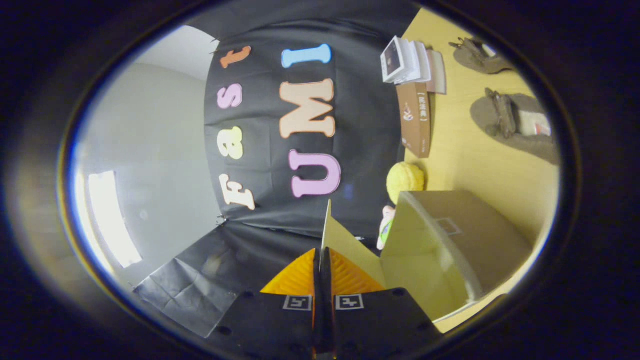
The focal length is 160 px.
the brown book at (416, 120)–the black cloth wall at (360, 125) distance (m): 0.419
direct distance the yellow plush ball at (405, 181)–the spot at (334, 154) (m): 0.501
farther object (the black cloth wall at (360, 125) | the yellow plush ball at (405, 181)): black cloth wall
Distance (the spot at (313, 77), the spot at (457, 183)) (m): 0.869
